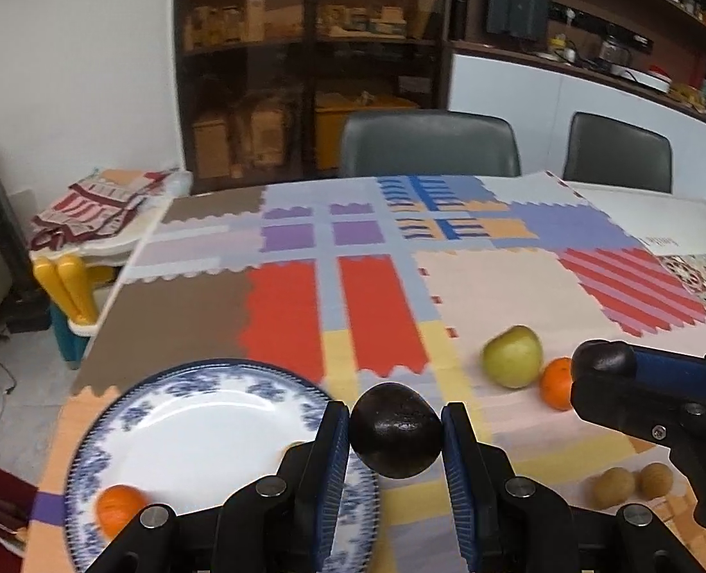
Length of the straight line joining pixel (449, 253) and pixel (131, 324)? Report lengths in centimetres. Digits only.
37
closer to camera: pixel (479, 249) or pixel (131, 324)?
pixel (131, 324)
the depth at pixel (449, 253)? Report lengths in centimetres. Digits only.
46
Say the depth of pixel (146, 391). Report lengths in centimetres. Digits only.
27
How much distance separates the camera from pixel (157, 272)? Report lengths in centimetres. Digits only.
44
